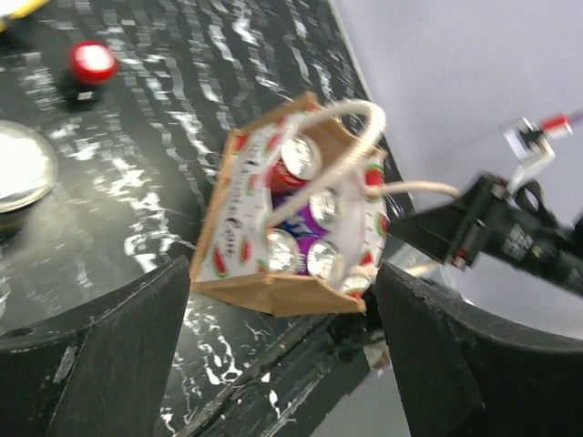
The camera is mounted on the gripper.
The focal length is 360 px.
Give the depth of pixel (101, 134) relative to the camera.
A) 4 centimetres B) 18 centimetres C) 39 centimetres D) 8 centimetres

C)

Give the depth of pixel (162, 389) relative to the camera.
A) 2 centimetres B) 5 centimetres C) 26 centimetres D) 12 centimetres

D)

Give the depth of pixel (547, 266) relative to the camera.
A) 75 centimetres B) 22 centimetres C) 33 centimetres D) 49 centimetres

C)

Give the depth of pixel (273, 86) relative to the camera.
A) 55 centimetres B) 32 centimetres C) 94 centimetres D) 19 centimetres

A)

Give the depth of pixel (446, 356) relative to the camera.
A) 5 centimetres B) 8 centimetres

B)

